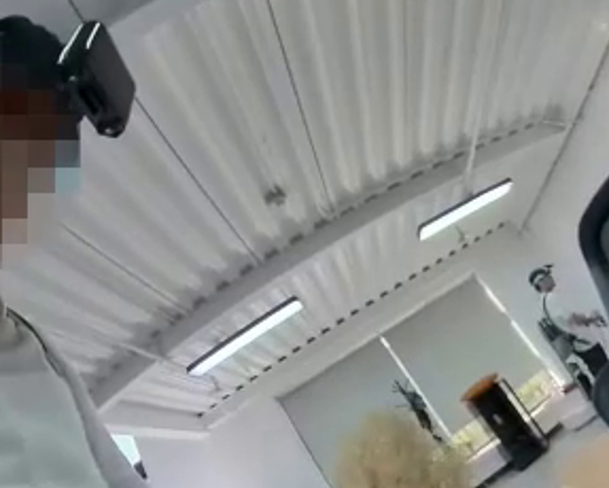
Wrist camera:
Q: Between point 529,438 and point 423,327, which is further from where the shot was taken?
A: Comparing how far point 423,327 and point 529,438 are from the camera, the farther is point 423,327.
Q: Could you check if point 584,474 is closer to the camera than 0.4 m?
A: no
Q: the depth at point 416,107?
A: By my estimate, point 416,107 is 2.26 m from the camera.
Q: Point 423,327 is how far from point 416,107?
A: The straight-line distance between point 416,107 and point 423,327 is 2.61 m.
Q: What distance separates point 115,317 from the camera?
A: Looking through the camera, point 115,317 is about 2.27 m away.
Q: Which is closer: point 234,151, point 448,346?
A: The nearer to the camera, of point 234,151 and point 448,346, is point 234,151.
